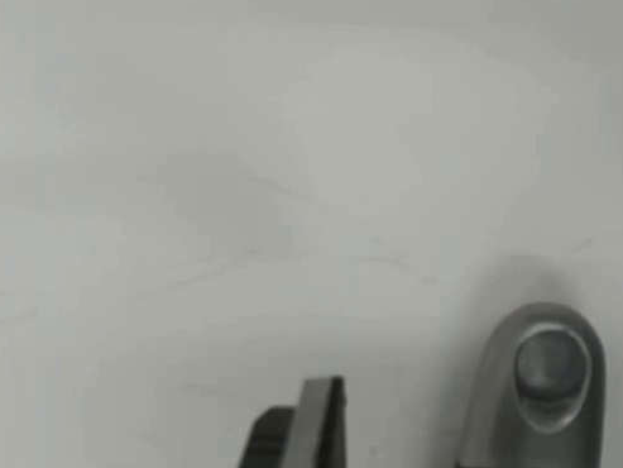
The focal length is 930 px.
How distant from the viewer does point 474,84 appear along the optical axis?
7.07 inches

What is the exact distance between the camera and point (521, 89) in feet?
0.589

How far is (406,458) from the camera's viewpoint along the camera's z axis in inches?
7.54

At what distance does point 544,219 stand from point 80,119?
0.091 metres

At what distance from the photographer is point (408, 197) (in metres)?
0.183

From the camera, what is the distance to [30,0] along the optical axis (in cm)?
17.8

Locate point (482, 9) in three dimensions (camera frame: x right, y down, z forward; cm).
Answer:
(3.3, -4.2, 17.7)

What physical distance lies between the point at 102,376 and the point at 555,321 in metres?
0.091

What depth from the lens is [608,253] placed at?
0.603 ft

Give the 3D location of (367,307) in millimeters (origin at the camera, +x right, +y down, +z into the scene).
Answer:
(11, 15, 187)

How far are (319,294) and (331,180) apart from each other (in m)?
0.023

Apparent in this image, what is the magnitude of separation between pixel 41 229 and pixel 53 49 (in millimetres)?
34

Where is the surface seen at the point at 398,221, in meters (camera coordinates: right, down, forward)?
(0.018, -0.002, 0.184)

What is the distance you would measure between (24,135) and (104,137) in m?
0.014

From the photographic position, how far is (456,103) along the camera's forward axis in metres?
0.180

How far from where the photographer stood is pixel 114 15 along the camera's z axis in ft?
0.587

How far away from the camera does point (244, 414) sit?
0.627 ft

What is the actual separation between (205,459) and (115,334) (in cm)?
3.2
